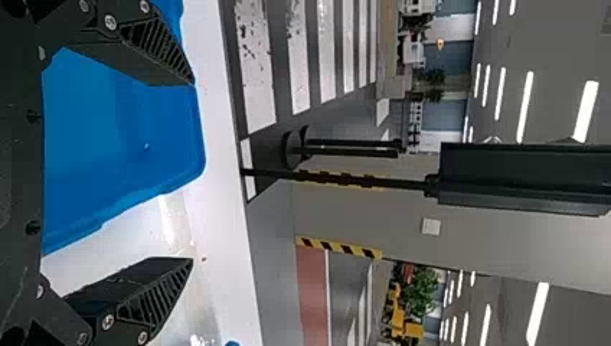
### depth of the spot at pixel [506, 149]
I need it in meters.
1.473 meters

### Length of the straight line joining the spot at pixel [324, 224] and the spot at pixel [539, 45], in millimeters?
4886 millimeters

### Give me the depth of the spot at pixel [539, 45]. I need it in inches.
194.4 inches

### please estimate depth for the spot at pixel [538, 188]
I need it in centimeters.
138.0 centimeters

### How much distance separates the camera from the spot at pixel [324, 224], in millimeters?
2710 millimeters

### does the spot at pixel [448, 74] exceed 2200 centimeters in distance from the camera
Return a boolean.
False

